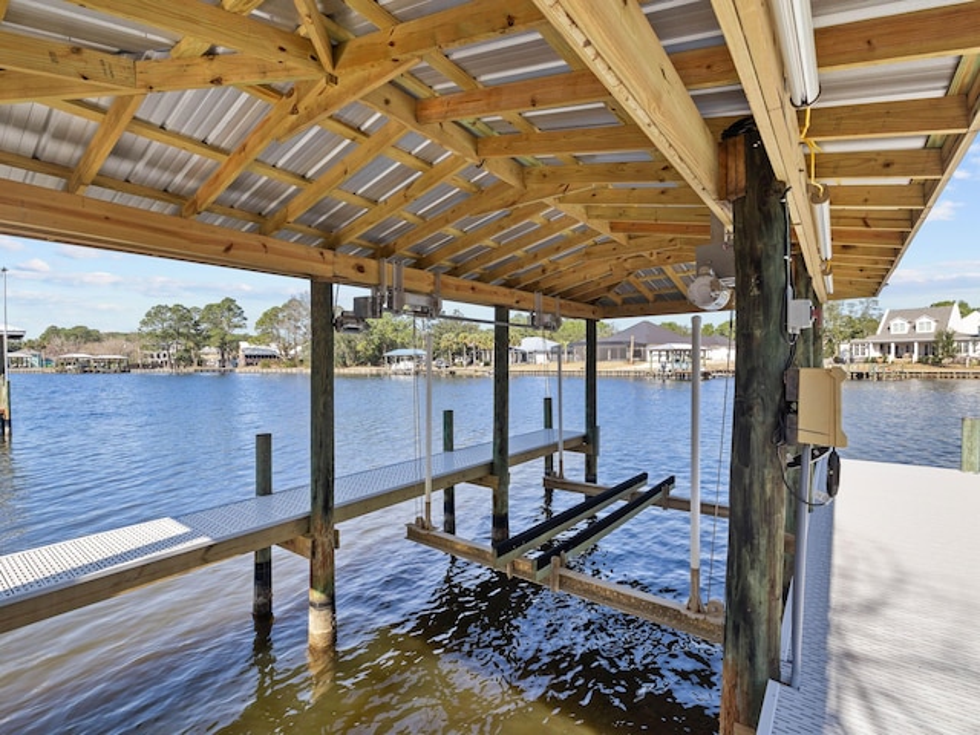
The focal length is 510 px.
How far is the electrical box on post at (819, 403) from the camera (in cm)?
229.7
